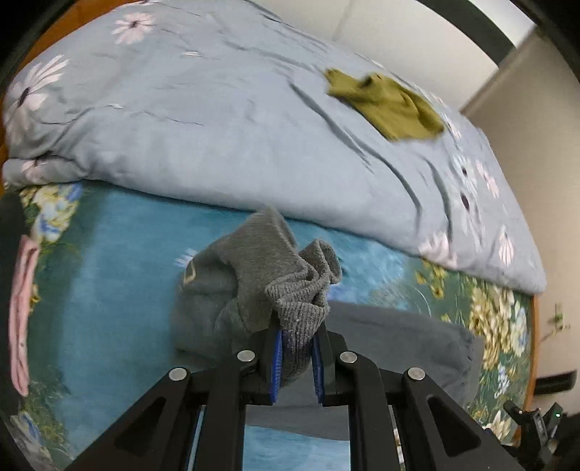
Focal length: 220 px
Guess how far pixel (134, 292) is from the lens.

approximately 25.7 cm

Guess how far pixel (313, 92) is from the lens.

approximately 44.9 cm

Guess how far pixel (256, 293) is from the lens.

approximately 12.4 cm

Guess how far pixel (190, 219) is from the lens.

approximately 31.3 cm

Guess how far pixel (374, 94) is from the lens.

approximately 47.0 cm

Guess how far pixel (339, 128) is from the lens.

approximately 40.8 cm

